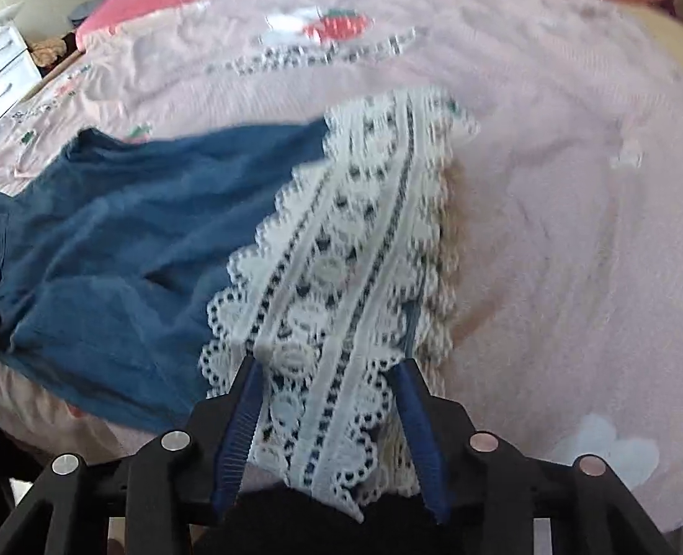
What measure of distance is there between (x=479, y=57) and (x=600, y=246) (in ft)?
0.732

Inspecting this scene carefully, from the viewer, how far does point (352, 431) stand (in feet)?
0.362

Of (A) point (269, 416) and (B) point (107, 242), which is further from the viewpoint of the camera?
(B) point (107, 242)

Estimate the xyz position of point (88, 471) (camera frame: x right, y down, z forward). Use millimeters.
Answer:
(-56, 44, 63)

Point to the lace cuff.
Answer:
(332, 263)

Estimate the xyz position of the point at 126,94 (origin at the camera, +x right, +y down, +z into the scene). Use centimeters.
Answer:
(-29.0, -24.9, 41.2)

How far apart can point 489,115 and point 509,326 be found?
0.161 m

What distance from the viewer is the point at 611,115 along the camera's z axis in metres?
0.221

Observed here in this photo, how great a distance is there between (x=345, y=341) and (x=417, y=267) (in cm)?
3.9

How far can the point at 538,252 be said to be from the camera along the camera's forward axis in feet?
0.538

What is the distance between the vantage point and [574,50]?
27.7cm

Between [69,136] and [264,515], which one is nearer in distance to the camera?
[264,515]

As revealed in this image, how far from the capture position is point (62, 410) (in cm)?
19.2

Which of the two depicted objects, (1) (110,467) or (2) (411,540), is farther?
(2) (411,540)

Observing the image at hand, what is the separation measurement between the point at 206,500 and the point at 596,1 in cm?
77.6

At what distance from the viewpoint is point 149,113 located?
0.359 m

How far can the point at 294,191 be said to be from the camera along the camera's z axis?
0.529 feet

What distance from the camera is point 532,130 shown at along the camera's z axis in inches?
8.61
